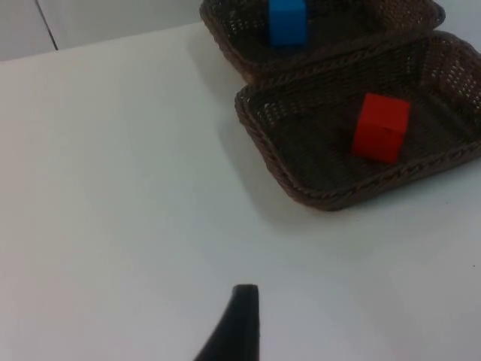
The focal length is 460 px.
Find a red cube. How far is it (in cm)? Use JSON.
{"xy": [383, 122], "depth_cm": 48.3}
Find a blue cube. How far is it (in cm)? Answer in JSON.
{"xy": [288, 14], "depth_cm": 62.3}
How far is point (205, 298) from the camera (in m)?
0.433
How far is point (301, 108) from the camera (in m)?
0.564
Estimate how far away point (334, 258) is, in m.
0.454
